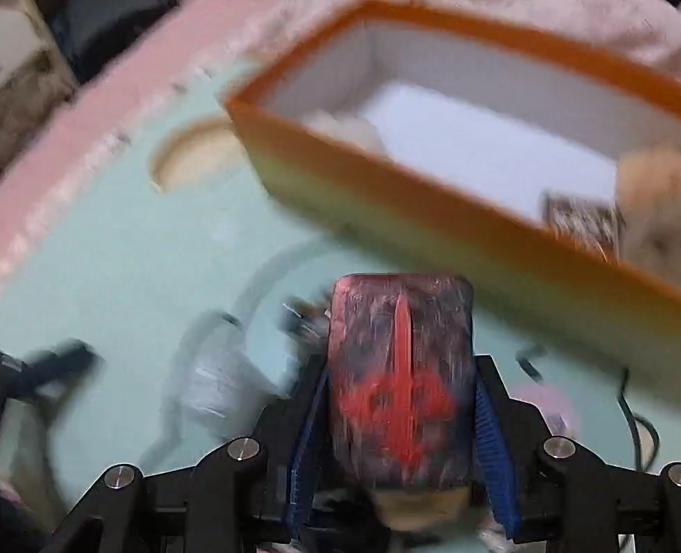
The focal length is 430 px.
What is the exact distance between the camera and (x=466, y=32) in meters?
0.205

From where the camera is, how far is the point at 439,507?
0.393 feet

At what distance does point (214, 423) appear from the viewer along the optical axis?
149 mm

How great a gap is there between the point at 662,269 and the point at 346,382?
0.131 metres

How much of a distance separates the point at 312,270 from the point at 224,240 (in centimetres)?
5.8

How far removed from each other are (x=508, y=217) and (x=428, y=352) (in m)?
0.052

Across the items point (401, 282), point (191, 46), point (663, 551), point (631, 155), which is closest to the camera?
point (663, 551)

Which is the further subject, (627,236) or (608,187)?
(608,187)

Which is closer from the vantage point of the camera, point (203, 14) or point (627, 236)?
point (627, 236)

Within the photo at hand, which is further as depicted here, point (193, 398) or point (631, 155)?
point (631, 155)

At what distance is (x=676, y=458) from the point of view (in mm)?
126

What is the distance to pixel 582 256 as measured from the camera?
118 millimetres

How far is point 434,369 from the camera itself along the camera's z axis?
0.359 feet

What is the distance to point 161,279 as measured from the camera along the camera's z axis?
0.742ft

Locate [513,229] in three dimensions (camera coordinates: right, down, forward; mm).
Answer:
(56, -15, 131)

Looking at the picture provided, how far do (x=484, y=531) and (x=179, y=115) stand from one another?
1.125 ft

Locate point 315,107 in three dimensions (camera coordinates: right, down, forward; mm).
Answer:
(-17, -100, 241)

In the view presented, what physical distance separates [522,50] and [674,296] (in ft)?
0.520

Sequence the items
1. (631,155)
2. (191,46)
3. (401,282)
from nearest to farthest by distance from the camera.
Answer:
(401,282), (631,155), (191,46)

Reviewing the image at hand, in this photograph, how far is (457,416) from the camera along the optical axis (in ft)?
0.344

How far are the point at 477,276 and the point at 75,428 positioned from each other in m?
0.220

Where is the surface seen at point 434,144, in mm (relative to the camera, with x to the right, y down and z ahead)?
(53, -77, 235)

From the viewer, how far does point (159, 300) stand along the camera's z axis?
0.219 meters
